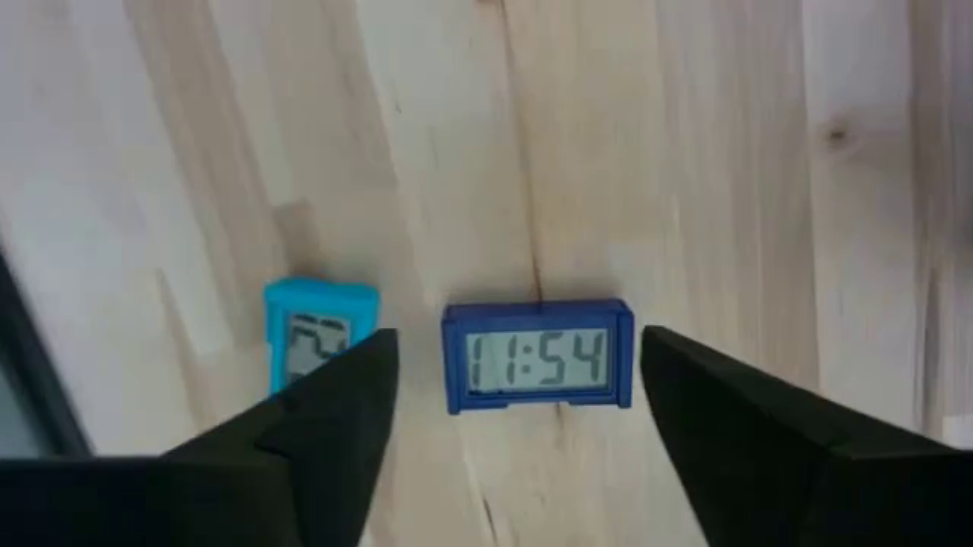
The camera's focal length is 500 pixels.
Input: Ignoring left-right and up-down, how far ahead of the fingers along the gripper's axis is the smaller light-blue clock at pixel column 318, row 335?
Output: 5.1 cm ahead.
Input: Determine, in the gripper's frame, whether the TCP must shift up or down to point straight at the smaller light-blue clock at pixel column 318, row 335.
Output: It's down in the gripper's frame.
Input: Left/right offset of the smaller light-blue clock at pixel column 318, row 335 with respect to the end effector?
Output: About 6.6 cm to the left, I think.
